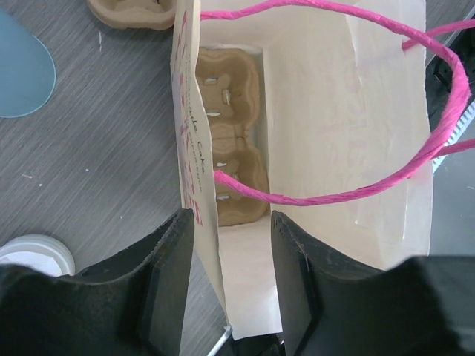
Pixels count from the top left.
the brown pulp cup carrier near (226,72) separation from fingertips: 11 inches.
